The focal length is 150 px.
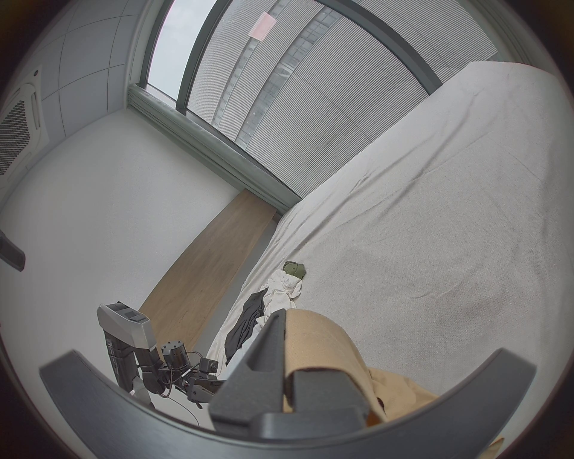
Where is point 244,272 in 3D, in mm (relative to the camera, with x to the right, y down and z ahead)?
(-309, 318, 1115)

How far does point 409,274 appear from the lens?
0.22 m

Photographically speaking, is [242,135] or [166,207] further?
[242,135]

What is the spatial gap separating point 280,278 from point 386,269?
1.287 feet

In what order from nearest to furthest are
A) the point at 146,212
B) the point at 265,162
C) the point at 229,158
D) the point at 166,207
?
the point at 146,212, the point at 166,207, the point at 229,158, the point at 265,162

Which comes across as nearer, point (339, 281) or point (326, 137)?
point (339, 281)

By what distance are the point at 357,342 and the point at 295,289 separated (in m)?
0.28

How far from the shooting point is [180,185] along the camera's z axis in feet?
3.86

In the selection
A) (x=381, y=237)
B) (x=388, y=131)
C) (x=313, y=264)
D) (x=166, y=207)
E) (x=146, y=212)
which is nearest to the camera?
(x=381, y=237)

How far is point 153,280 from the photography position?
2.567 ft

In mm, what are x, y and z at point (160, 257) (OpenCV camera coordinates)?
(-862, 183, 874)

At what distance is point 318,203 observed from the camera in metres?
0.92

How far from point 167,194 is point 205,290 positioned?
84.3 cm

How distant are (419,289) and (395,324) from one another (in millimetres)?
68

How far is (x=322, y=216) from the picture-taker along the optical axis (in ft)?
2.36

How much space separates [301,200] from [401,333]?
4.235 ft

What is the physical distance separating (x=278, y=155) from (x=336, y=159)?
0.51 m

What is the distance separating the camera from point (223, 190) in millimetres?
1421

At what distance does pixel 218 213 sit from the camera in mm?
1283

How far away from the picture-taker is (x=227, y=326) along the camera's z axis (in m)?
0.76

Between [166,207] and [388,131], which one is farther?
[166,207]

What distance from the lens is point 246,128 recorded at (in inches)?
47.88

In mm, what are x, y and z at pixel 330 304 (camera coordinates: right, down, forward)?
(105, 179, 342)
